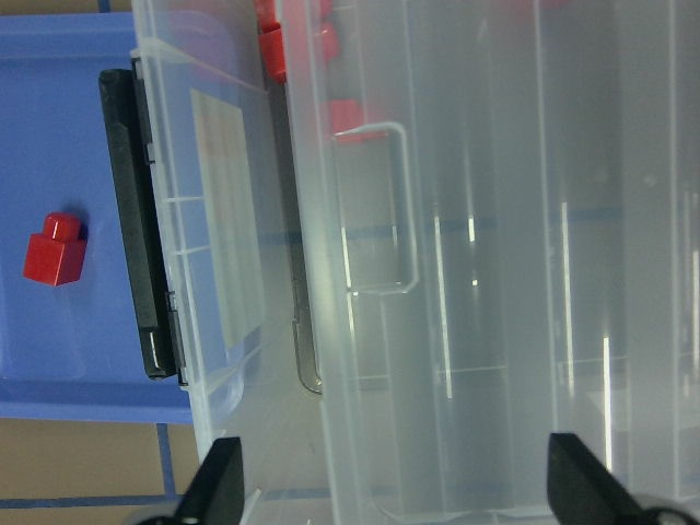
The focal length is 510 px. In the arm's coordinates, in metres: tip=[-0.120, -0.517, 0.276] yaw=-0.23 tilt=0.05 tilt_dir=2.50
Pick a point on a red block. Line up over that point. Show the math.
Red block: at (57, 251)
Spot straight below the gripper: (383, 300)
Gap right in the picture ≈ -0.269 m
Gap up in the picture ≈ 0.050 m
Picture right, in the arm's axes = (cos(yaw), sin(yaw)) = (cos(-0.23), sin(-0.23)) = (0.974, -0.228)
Picture up, in the arm's axes = (-sin(yaw), cos(yaw)) = (0.228, 0.974)
Move = gap right × picture right + gap up × picture up = -0.269 × (0.974, -0.228) + 0.050 × (0.228, 0.974) = (-0.251, 0.110) m
Goal = tip + move = (-0.120, -0.517) + (-0.251, 0.110) = (-0.371, -0.407) m
Distance to move = √((-0.251)² + 0.110²) = 0.274 m
Lined up before moving (within 0.02 m)? 0.274 ≥ 0.02, so no
